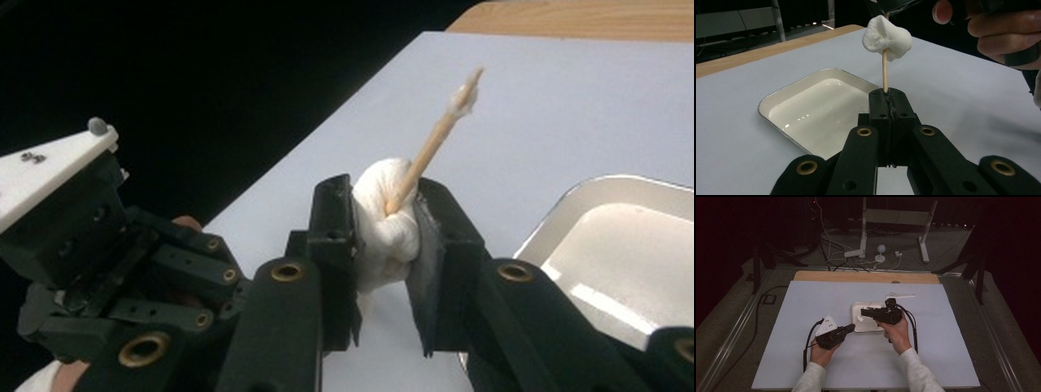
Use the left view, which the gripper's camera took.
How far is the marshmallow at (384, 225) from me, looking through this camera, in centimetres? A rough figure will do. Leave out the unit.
9

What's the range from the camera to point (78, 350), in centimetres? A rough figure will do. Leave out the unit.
17

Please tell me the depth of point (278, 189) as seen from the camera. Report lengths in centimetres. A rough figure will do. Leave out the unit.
46

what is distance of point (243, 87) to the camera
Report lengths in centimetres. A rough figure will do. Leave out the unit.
92

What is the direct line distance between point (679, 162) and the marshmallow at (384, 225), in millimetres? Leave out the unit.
242

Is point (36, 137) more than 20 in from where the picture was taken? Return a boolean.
True

